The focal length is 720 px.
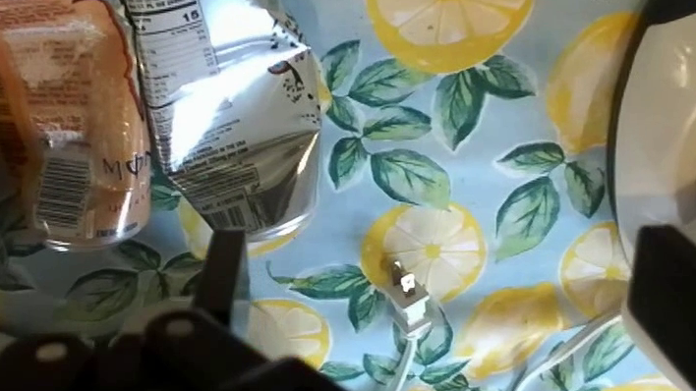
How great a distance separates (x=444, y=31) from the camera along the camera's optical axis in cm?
35.9

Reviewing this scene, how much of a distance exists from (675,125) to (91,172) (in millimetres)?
278

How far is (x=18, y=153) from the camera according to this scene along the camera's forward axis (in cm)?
34.4

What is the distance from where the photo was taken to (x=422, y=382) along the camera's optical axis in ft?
1.624

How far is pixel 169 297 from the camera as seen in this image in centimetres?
42.5

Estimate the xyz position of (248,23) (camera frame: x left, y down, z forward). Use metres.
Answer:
(0.042, -0.073, 0.298)

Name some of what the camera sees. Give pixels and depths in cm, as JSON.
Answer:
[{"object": "small plug", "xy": [412, 307], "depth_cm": 42.5}]

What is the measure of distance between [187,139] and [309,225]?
4.29 inches

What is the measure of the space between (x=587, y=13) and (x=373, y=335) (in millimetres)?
230

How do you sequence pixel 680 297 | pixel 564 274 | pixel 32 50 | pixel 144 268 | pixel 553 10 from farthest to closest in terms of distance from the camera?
1. pixel 564 274
2. pixel 144 268
3. pixel 553 10
4. pixel 32 50
5. pixel 680 297

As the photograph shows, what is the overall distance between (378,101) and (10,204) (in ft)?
0.669

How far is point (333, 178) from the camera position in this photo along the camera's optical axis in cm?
39.7

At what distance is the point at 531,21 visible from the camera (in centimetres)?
36.3

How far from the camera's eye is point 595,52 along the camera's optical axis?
37.8 centimetres

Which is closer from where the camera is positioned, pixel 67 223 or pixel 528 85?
pixel 67 223

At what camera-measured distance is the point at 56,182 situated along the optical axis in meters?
0.334

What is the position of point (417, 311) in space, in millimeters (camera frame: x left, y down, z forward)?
(-40, 68, 430)

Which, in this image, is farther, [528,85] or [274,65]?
[528,85]
